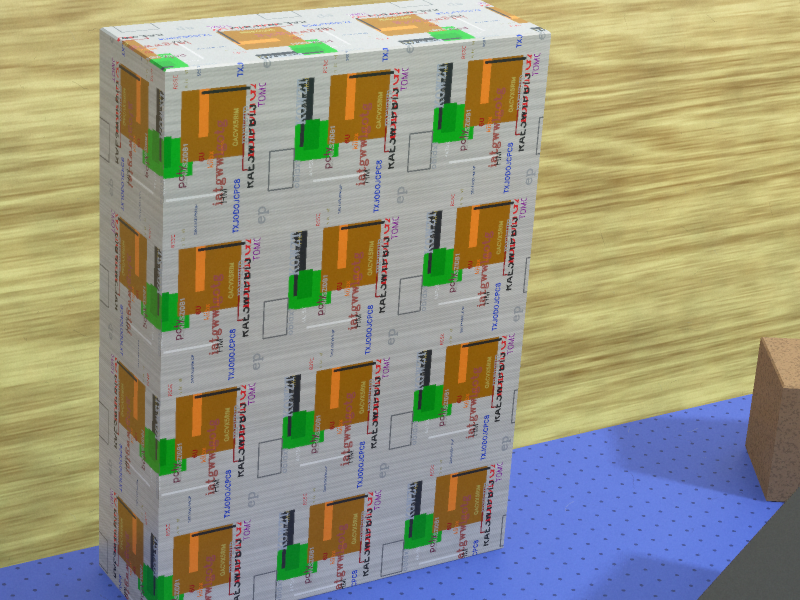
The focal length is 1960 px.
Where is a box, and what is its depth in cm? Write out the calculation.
Position in the image: (311, 293)
Endpoints: (325, 8), (325, 592)
Size in pixels = 592 − 8 = 584 px
Real size ≈ 23.5 cm
Depth = focal length × real size / size in pixels = 1960 × 23.5 / 584 = 78.9 cm
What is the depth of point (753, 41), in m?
1.341
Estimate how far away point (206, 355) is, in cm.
72.6
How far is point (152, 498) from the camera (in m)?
0.744
